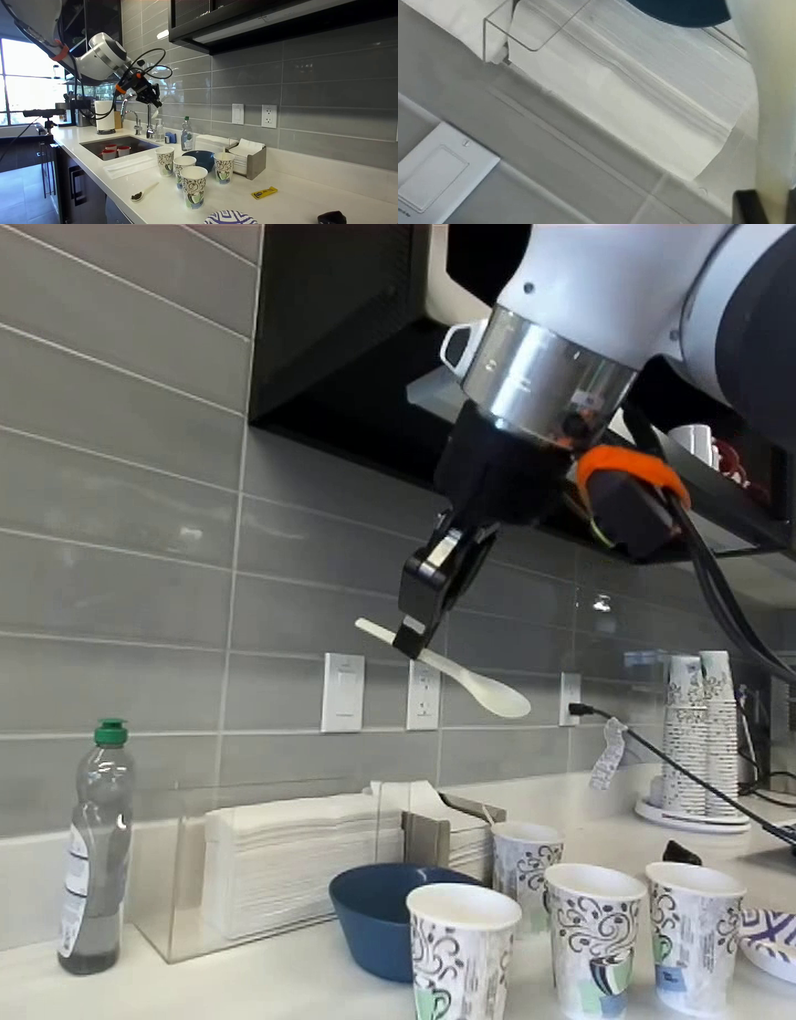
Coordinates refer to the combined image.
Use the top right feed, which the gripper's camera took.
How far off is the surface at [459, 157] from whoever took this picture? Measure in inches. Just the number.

21.0

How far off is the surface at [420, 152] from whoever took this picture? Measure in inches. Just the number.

20.8

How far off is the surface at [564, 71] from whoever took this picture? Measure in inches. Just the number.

20.4

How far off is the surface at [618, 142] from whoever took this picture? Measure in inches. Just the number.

22.9

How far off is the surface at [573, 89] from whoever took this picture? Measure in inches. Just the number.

20.9

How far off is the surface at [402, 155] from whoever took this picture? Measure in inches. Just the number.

20.8

